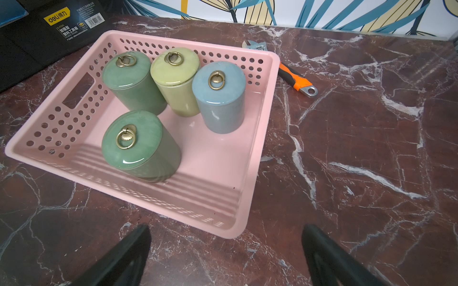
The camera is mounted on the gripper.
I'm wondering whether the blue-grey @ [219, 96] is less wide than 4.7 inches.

yes

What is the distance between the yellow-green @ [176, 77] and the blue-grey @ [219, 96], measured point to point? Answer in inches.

That's roughly 3.0 inches.

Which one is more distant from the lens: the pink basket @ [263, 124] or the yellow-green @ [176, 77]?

The yellow-green is farther.

